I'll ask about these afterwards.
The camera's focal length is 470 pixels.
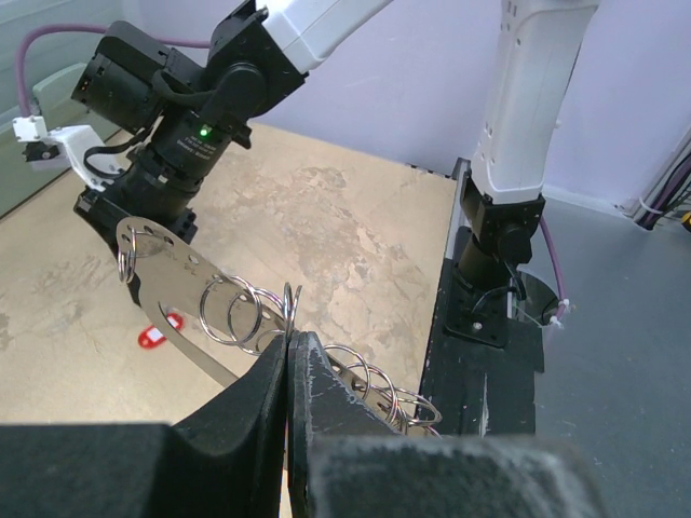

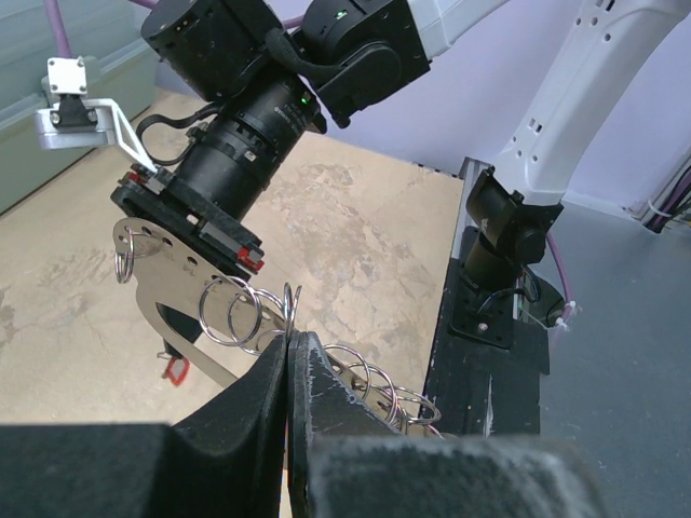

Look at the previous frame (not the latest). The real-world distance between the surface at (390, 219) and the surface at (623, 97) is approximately 14.7 inches.
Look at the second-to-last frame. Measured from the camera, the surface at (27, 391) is 15.3 inches away.
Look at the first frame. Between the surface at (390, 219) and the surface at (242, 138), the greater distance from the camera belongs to the surface at (390, 219).
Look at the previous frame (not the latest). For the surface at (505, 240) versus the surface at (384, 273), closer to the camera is the surface at (505, 240).
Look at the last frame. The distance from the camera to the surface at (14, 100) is 19.3 inches.
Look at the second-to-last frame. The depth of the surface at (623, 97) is 26.5 inches.
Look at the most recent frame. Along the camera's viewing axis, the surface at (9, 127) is 18.8 inches out.
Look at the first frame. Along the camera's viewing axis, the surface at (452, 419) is 17.5 inches out.
